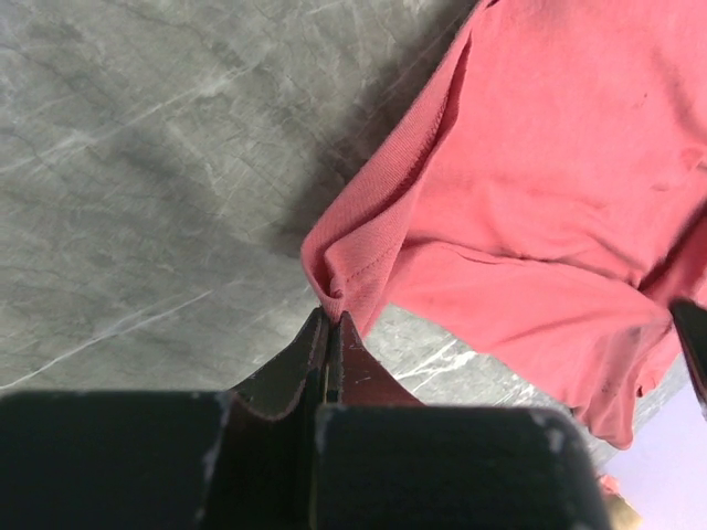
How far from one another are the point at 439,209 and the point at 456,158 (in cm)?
2.5

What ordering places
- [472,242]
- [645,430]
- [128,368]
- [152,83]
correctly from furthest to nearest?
[645,430]
[472,242]
[128,368]
[152,83]

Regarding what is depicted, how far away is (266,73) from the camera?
13.9 centimetres

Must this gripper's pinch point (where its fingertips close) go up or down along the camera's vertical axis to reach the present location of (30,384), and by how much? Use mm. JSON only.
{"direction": "down", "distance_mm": 24}

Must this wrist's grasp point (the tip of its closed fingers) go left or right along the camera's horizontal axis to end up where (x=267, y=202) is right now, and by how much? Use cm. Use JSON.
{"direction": "left", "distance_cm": 2.6}

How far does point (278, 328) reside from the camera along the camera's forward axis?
7.88 inches

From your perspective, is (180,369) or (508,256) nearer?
(180,369)

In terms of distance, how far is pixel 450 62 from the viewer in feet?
0.54

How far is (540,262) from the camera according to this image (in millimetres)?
280

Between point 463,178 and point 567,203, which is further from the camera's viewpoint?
point 567,203

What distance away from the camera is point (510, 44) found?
184 mm

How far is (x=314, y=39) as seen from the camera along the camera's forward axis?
141 mm

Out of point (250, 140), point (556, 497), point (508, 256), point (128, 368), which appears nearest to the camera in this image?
point (556, 497)

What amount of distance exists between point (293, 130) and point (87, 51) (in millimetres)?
64

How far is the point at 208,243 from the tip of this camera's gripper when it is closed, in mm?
55

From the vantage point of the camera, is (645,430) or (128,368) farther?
(645,430)

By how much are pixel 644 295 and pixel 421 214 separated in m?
0.30

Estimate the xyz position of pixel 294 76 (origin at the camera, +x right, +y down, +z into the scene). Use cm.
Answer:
(-1.9, -6.4, 14.4)

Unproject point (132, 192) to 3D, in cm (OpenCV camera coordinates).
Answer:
(-7.0, -2.4, 13.7)

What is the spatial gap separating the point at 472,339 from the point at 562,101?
0.15m

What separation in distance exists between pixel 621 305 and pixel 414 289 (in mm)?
237

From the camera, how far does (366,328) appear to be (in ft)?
0.70

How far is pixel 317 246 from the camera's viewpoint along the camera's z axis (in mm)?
164

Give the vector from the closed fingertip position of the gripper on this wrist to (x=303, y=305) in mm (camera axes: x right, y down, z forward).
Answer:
(-17, 0, 51)

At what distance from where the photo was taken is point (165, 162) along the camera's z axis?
13.7cm

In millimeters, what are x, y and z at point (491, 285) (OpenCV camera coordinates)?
(86, 11, 267)

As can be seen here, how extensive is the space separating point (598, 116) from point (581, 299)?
0.15 m
